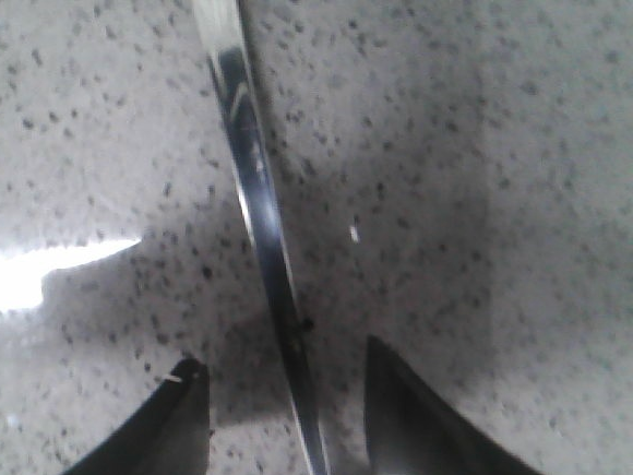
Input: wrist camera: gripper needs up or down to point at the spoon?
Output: up
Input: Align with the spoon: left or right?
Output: left
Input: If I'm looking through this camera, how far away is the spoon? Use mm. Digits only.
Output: 110
